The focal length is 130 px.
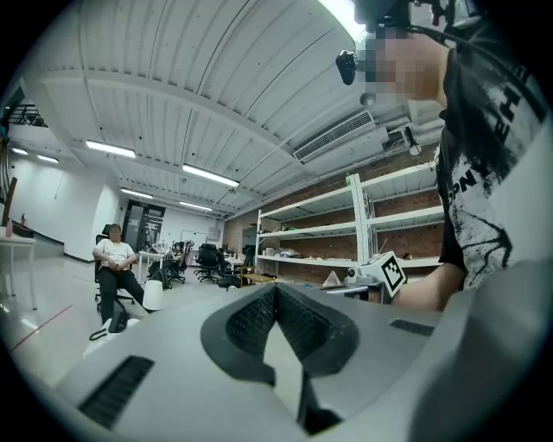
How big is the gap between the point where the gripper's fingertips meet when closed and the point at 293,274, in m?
2.712

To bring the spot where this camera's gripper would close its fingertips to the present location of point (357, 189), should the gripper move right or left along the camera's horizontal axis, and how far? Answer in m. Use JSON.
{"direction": "right", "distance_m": 0.904}

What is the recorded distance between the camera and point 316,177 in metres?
2.498

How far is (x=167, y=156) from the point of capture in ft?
7.367

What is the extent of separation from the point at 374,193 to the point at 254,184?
2909 mm

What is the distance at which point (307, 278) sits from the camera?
2316 mm

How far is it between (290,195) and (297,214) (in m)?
0.781

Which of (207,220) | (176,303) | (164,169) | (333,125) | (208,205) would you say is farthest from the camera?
(207,220)

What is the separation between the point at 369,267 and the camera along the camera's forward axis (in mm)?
206

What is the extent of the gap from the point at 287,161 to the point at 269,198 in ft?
4.670

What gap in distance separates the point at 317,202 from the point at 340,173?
0.839 m

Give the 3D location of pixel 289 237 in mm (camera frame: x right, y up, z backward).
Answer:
(294, -355, -2736)

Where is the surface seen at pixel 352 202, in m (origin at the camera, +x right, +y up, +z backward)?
(1.159, 0.283, -1.791)

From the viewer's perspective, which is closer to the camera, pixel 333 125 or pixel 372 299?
pixel 372 299

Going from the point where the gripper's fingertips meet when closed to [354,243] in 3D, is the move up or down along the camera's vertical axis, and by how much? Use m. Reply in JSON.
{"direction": "down", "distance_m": 0.281}

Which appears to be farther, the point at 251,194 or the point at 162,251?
the point at 251,194

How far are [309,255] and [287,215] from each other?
925 mm

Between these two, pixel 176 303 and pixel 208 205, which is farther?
pixel 208 205

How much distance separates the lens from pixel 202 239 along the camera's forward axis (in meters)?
5.613

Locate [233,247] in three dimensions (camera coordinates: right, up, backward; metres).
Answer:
(-1.754, -1.114, -5.334)

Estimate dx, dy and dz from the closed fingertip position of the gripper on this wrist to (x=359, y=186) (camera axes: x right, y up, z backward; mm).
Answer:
(931, 444, -1164)

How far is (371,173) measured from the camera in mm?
1722

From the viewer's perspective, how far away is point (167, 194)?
3.947 metres

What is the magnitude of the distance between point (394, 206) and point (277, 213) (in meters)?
1.948

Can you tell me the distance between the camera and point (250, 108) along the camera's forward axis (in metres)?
1.430

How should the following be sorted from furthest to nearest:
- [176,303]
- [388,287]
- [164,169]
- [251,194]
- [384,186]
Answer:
[251,194] → [164,169] → [176,303] → [384,186] → [388,287]

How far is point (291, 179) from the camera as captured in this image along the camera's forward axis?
3199mm
